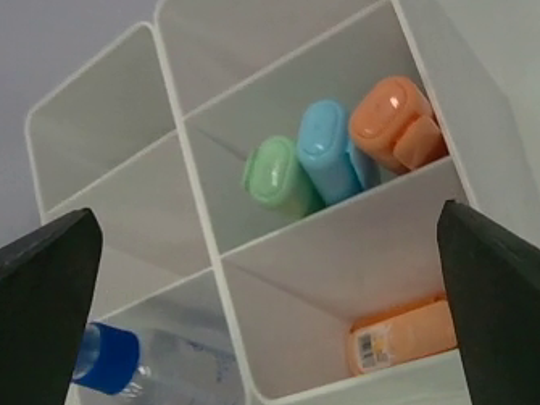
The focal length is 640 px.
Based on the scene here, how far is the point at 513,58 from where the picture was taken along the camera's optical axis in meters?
0.292

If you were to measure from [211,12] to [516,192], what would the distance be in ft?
0.449

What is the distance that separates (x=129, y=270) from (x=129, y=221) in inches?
1.21

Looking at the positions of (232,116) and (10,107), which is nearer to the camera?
(232,116)

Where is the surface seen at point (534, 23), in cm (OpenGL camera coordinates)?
(12.6, 8.5, -29.2)

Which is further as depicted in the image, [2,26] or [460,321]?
[2,26]

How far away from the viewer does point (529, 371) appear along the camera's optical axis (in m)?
0.098

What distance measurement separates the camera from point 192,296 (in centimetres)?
24.7

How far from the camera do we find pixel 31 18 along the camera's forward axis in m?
0.446

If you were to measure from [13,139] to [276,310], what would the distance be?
0.326 m

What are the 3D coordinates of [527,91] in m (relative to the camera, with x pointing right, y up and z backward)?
(0.116, 0.050, -0.280)

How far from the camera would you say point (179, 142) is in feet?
0.817

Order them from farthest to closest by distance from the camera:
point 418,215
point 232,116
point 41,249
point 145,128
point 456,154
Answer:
point 145,128, point 232,116, point 418,215, point 456,154, point 41,249

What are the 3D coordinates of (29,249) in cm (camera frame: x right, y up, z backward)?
(-4.4, -0.8, -11.9)

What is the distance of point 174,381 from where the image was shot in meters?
0.243

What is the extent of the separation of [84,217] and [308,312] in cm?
13.0

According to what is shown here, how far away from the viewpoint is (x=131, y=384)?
233mm

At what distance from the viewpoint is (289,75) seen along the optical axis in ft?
0.729

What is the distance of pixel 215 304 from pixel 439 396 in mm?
88

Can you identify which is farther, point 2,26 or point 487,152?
point 2,26

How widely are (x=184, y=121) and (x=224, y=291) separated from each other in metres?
0.065

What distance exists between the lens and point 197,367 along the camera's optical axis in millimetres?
251

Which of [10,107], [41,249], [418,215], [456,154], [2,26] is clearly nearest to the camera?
[41,249]
